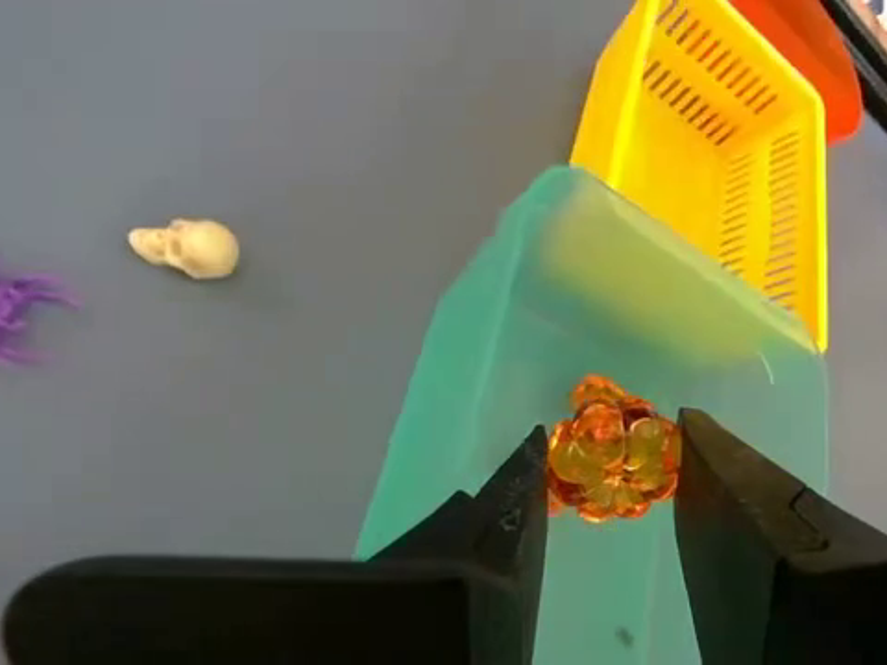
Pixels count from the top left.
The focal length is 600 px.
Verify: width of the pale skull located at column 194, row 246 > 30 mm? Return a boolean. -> False
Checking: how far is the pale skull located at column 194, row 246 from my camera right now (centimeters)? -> 15.5
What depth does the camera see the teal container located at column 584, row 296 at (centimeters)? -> 21.7
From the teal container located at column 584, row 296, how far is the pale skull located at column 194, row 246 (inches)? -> 4.9
